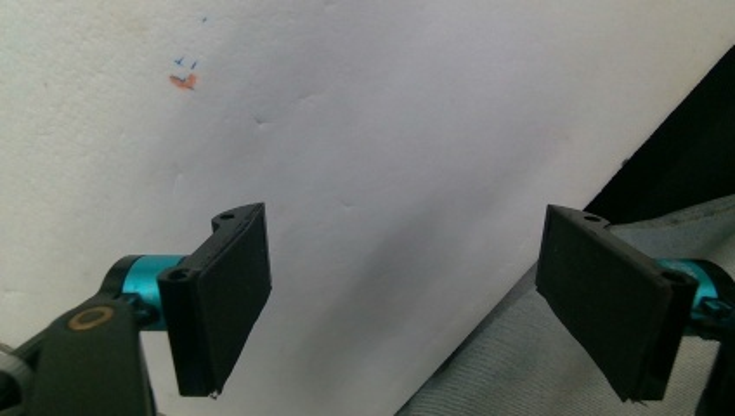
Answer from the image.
In this picture, how far from the camera is the surface at (455, 399) (inches)? Digits only.
=> 6.5
In this picture, how far from the camera is the surface at (548, 59) (inches)? Digits only.
=> 5.2
In this picture, how far from the camera is the surface at (468, 318) (inches)? Digits only.
=> 6.2
In this picture, how far from the camera is the surface at (328, 380) (inches)? Digits only.
=> 6.4
